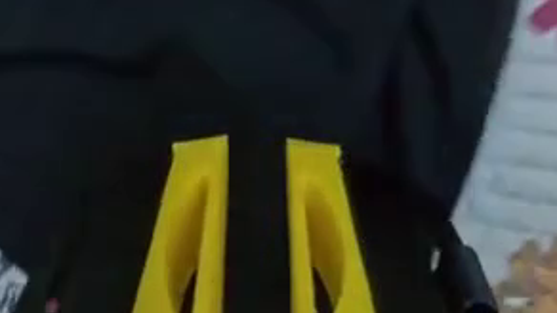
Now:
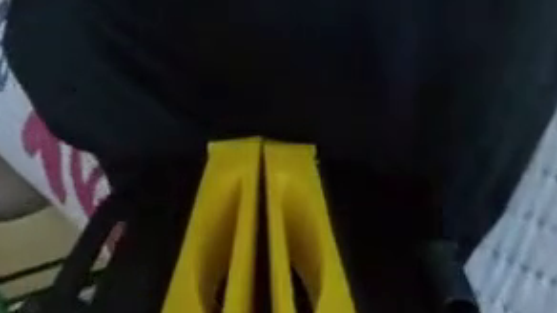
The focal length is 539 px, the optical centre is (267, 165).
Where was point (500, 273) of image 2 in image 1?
out of view
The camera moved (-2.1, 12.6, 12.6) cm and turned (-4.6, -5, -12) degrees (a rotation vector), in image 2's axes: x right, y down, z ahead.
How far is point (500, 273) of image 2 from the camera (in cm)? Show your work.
In image 1: out of view, so can't triangulate
Depth ≈ 15.4 cm
